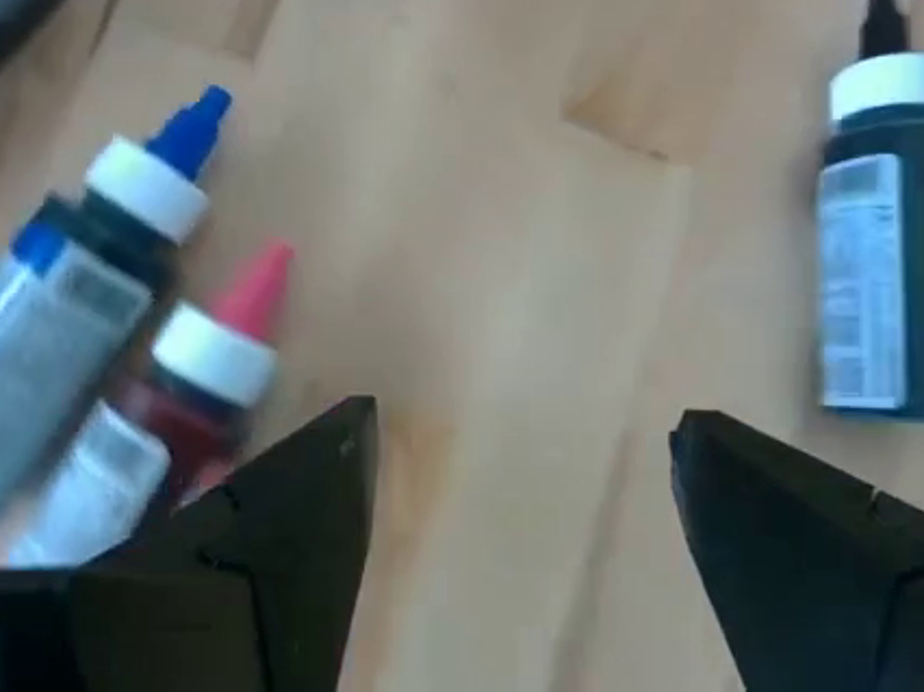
**Question:** Suppose someone pokes the red bottle at (159, 434) so it slides left in the picture; does it go toward the centre or away from the centre of the frame? Return JSON.
**Answer:** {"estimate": "away from the centre"}

**Question:** Which half of a mirrored copy of this photo contains the white cap at (129, 178), left or right? Return JSON.
**Answer:** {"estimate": "right"}

**Question:** With pixel rows counted downward from the top edge, which has the smaller row number, the white cap at (129, 178) or the red bottle at (159, 434)? Return JSON.
**Answer:** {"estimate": "the white cap"}

**Question:** With pixel rows counted downward from the top edge, which has the smaller row number, the white cap at (129, 178) or the red bottle at (159, 434)? Return JSON.
**Answer:** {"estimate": "the white cap"}

